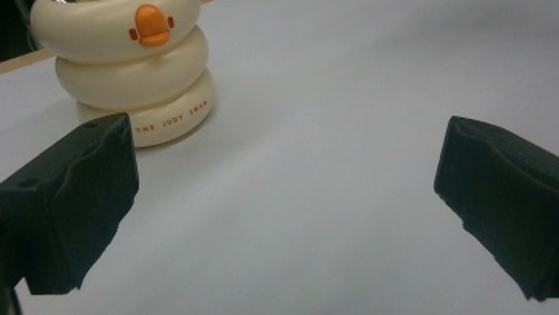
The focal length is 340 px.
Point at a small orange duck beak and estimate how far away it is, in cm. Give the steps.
Pixel: (152, 23)
Edge pixels: (146, 45), (158, 8)
Apparent size = √((158 − 146)² + (45 − 8)²) = 39 px
Physical size ≈ 2.1 cm
Depth = focal length × physical size ÷ apparent size = 340 × 2.1 ÷ 39 = 18.3 cm
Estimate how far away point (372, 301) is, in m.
0.14
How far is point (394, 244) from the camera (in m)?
0.16
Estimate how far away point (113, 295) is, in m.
0.15
